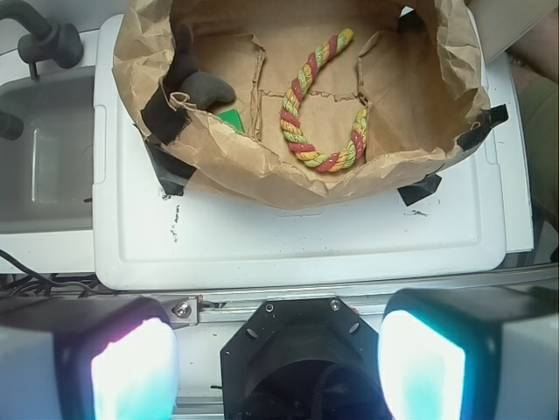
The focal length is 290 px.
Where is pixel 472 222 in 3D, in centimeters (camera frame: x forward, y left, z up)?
(28.2, -21.0, -0.9)

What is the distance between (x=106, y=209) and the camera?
290 mm

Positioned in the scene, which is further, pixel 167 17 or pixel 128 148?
pixel 128 148

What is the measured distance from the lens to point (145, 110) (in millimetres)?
173

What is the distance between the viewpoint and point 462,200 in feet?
0.931

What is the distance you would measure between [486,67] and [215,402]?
45.1 cm

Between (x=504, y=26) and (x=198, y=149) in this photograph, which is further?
(x=504, y=26)

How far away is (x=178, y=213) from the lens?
0.287 meters

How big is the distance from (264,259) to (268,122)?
0.136 m

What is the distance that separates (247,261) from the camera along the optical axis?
28.3cm

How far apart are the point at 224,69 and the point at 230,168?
0.172 m

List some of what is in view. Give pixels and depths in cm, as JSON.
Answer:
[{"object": "white tabletop", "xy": [297, 237], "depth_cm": 28.4}, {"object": "brown paper bin", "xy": [263, 179], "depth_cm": 16.8}, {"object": "sink", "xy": [44, 157], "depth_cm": 37.3}]

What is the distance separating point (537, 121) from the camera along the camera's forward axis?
0.925ft

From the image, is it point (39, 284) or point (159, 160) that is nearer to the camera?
point (159, 160)

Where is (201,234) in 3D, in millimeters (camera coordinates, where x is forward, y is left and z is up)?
(286, 64, -21)

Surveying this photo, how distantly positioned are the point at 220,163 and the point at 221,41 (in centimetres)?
19.1

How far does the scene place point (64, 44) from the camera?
28.9 centimetres

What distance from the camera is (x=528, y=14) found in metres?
0.218
